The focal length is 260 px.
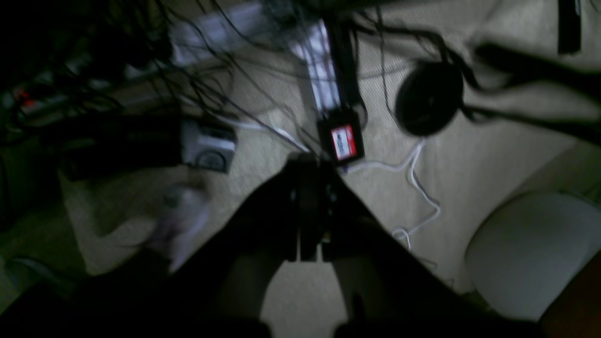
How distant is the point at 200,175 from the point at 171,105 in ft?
0.58

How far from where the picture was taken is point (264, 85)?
0.58 metres

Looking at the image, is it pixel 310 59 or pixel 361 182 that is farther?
pixel 361 182

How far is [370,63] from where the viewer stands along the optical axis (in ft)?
2.06

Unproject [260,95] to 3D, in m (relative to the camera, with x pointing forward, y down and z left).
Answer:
(0.589, -0.177, 0.103)

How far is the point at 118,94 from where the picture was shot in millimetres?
507

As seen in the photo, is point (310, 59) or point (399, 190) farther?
point (399, 190)

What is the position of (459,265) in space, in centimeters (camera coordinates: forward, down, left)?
(111.5, 41.4, -67.6)

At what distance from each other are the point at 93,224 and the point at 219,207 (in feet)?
0.96

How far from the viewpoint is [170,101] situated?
0.55m

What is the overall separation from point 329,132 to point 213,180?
1.040 ft

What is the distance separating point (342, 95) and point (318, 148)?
6.16 inches

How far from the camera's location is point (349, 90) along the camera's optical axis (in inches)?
23.34

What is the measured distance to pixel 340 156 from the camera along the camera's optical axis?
2.112ft

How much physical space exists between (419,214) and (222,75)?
77.3 centimetres

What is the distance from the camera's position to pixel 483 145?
0.83 metres

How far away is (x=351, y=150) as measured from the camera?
0.64m

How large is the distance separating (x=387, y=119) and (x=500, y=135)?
0.43 metres

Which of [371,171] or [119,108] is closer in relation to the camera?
[119,108]

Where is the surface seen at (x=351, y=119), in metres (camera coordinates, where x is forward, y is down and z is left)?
(0.610, -0.124, -0.109)

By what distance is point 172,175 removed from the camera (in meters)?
0.62
